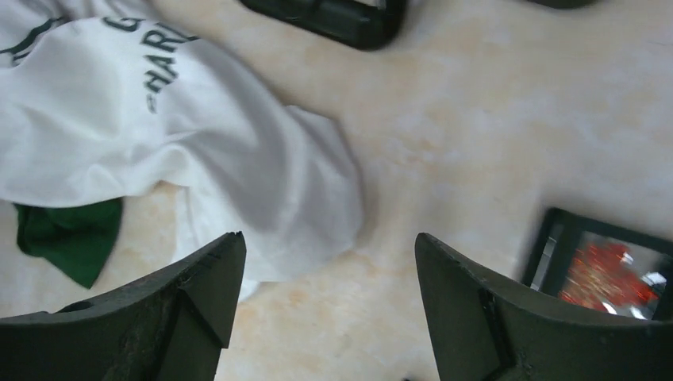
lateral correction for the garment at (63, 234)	Left
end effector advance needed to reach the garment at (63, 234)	81 mm
